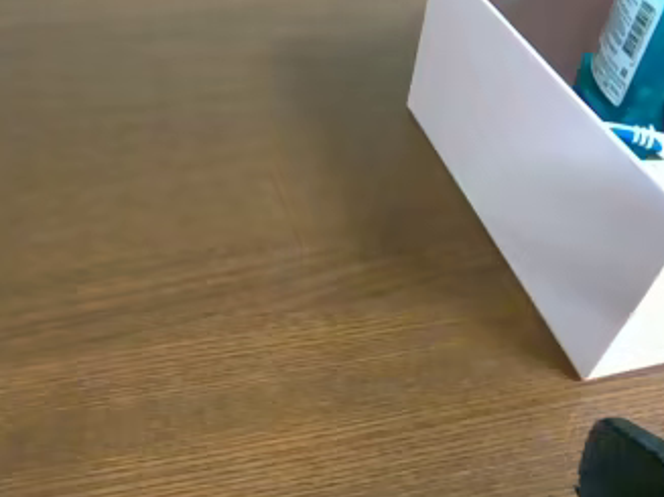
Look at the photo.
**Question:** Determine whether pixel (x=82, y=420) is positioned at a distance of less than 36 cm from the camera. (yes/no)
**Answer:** yes

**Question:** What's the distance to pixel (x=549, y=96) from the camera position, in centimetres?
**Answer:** I'd say 26.2 cm.

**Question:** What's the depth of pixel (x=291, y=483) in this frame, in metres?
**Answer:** I'd estimate 0.236 m.

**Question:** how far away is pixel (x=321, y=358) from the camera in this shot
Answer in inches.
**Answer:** Depth: 10.7 in.

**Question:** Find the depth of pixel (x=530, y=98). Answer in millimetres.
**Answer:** Close to 273 mm.

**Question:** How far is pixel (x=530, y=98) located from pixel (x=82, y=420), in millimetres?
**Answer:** I get 217 mm.

